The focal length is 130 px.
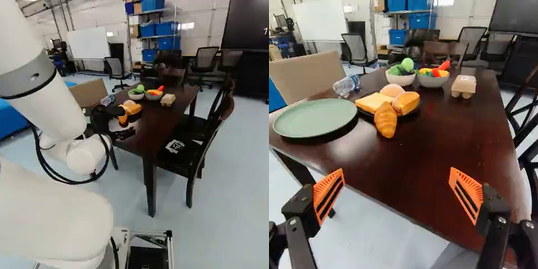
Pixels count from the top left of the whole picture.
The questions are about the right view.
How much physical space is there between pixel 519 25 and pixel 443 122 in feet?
10.43

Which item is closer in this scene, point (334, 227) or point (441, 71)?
point (441, 71)

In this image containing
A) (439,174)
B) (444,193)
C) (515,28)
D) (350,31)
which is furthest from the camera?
(350,31)

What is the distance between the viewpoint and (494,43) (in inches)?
106.90

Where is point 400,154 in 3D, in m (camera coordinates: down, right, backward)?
(0.049, -0.007, -0.328)

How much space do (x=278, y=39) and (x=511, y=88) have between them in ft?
22.98

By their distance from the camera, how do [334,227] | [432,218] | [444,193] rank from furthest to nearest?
[334,227]
[444,193]
[432,218]

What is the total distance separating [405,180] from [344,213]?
83.4cm

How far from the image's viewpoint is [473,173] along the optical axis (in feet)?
0.94

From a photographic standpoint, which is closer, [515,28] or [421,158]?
[421,158]

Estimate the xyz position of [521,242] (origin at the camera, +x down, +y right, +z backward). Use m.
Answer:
(0.079, 0.087, -0.097)

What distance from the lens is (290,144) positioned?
0.34 metres

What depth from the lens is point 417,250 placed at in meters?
0.73

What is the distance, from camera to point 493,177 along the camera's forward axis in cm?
28.2

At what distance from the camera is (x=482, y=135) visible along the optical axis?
0.39m

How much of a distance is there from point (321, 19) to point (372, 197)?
503.6cm

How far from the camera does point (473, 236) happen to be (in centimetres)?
19.6

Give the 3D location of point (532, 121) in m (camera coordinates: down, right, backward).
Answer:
(-0.066, 0.650, -0.709)

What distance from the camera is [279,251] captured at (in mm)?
95

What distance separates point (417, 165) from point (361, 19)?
4.69 metres

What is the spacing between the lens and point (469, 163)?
310mm

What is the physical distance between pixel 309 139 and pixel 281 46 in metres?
6.40

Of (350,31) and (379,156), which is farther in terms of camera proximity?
(350,31)
